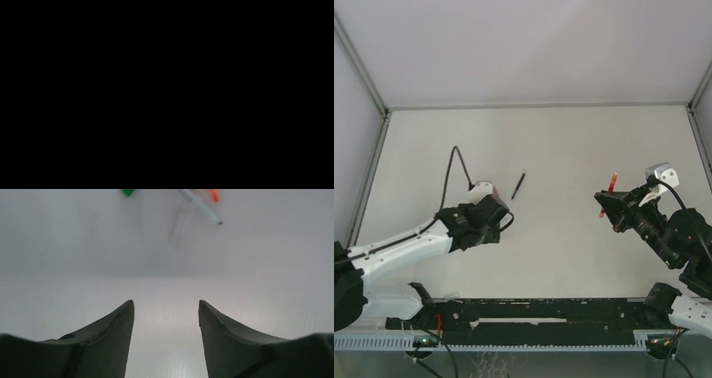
Query: Do you need to move left to be aligned with the pale pen at <202, 206>?
Result: no
Query: Would the pale pen at <202, 206> remain out ahead of the end effector after it moves 8 centimetres forward?
Result: yes
